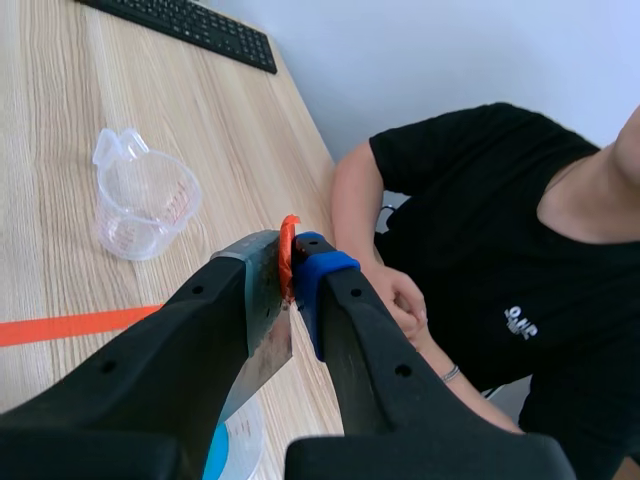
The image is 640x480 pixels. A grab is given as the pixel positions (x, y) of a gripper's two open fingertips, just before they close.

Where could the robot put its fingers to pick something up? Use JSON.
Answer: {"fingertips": [[62, 207], [131, 208]]}

